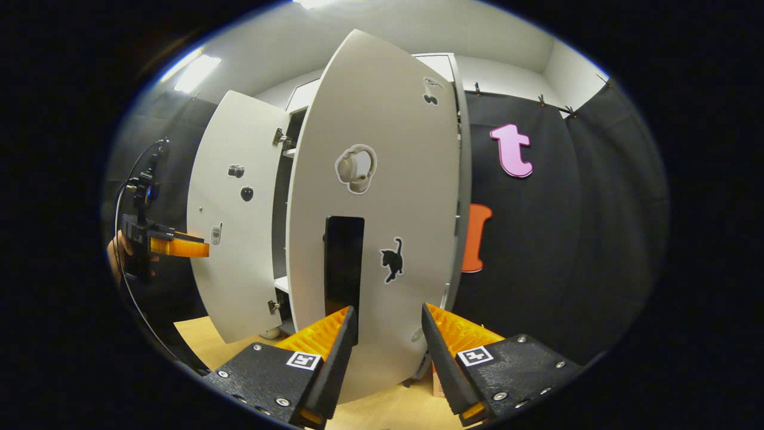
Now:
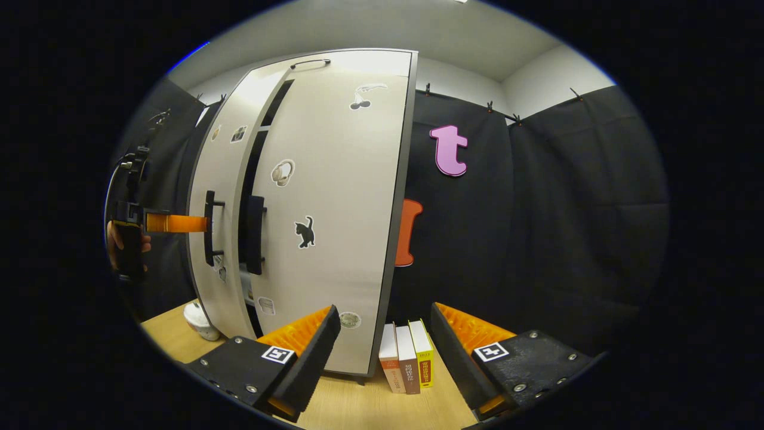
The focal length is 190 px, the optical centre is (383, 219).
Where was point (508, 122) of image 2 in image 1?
[563, 115]
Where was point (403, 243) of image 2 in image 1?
[471, 249]
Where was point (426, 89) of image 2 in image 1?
[476, 89]
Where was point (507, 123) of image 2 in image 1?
[563, 116]
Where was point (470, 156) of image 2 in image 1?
[534, 154]
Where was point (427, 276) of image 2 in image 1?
[494, 284]
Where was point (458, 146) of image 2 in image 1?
[521, 145]
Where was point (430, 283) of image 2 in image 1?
[497, 290]
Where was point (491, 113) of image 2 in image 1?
[545, 107]
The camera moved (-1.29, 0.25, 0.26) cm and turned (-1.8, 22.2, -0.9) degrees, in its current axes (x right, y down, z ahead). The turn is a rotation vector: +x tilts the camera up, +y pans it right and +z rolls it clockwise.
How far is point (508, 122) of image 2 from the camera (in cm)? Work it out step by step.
Same point in image 1: (563, 115)
Lens distortion: too large to triangulate
Depth ≈ 69.9 cm
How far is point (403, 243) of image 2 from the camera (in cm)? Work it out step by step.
Same point in image 1: (471, 249)
Lens distortion: too large to triangulate
Depth ≈ 63.0 cm
